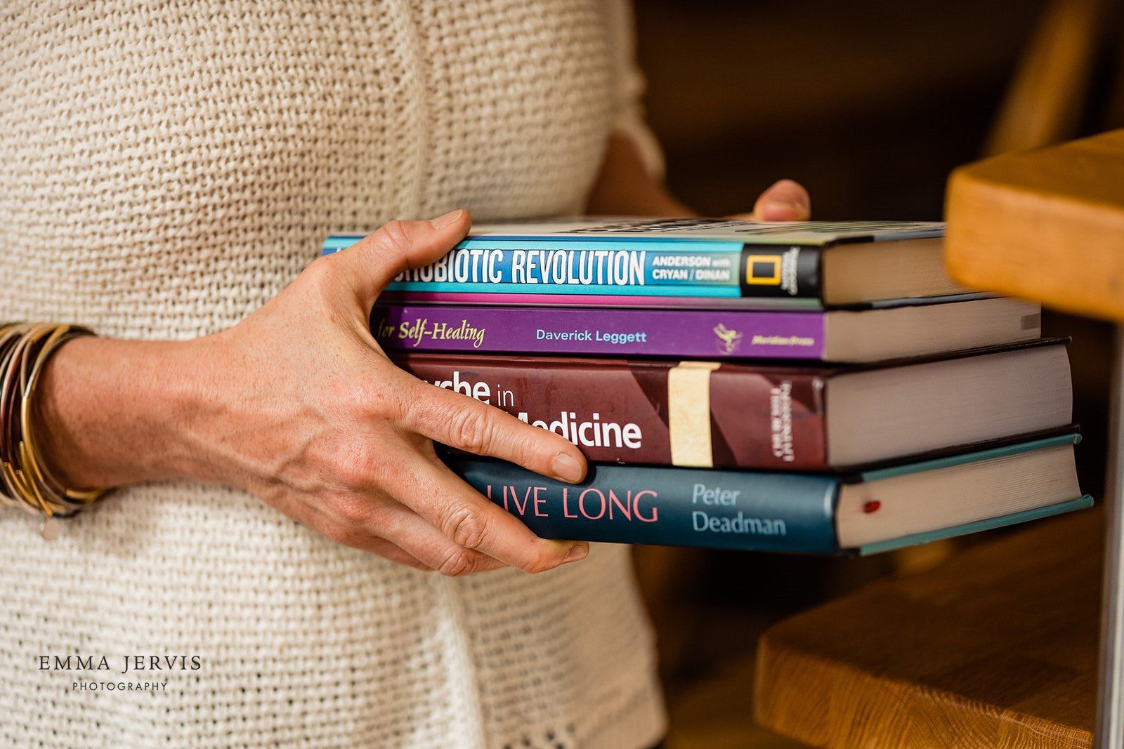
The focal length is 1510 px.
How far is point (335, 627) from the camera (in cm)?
69.2
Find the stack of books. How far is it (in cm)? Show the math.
Location: (745, 382)
Edges: (374, 326), (1077, 438)
Size in pixels = √((1077 - 374)² + (438 - 326)²) = 712 px
Real size ≈ 26.6 cm
Depth = focal length · real size / size in pixels = 1510 · 26.6 / 712 = 56.4 cm
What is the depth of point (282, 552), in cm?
68.4
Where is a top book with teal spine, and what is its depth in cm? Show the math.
Location: (683, 263)
Edges: (327, 254), (938, 263)
Size in pixels = √((938 - 327)² + (263 - 254)²) = 611 px
Real size ≈ 23.0 cm
Depth = focal length · real size / size in pixels = 1510 · 23.0 / 611 = 56.8 cm
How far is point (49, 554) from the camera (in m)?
0.705
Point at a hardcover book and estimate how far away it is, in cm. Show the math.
Location: (769, 406)
Edges: (398, 361), (1067, 406)
Size in pixels = √((1067 - 398)² + (406 - 361)²) = 671 px
Real size ≈ 24.9 cm
Depth = focal length · real size / size in pixels = 1510 · 24.9 / 671 = 56.0 cm
